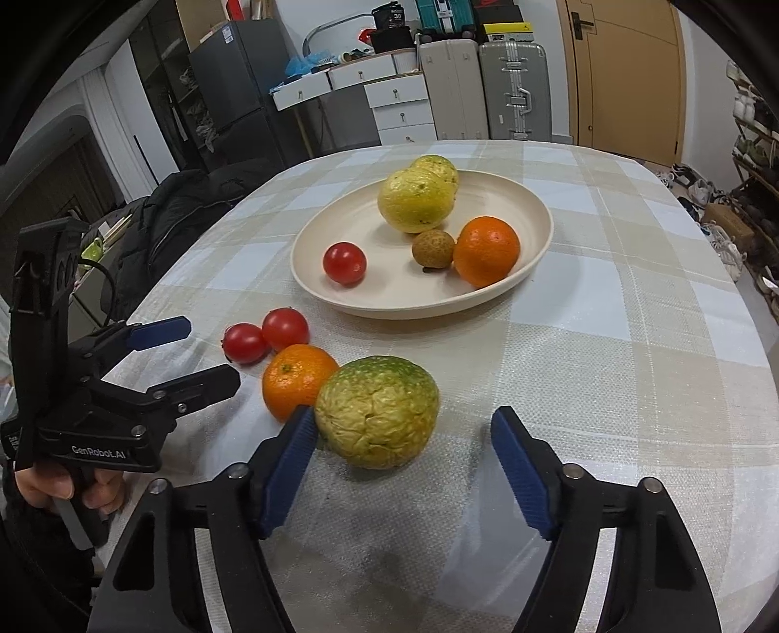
width (the wrinkled green-yellow fruit at pixel [378, 412])	4.8cm
the dark jacket at pixel [180, 219]-the cream plate at pixel [531, 214] closer to camera	The cream plate
range the wrinkled green-yellow fruit at pixel [378, 412] to the dark jacket at pixel [180, 219]	82.5cm
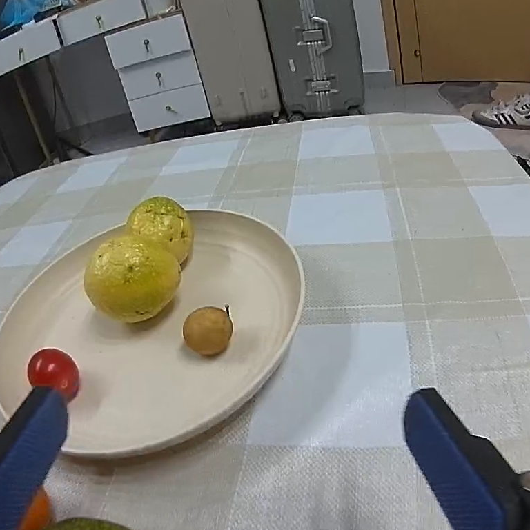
width (the small matte tan longan at pixel [208, 329])	2.7cm
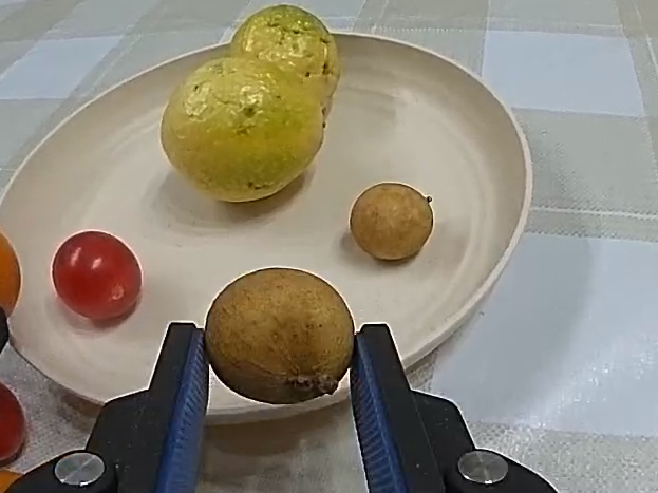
width (the small brown round fruit at pixel [280, 334])	2.7cm
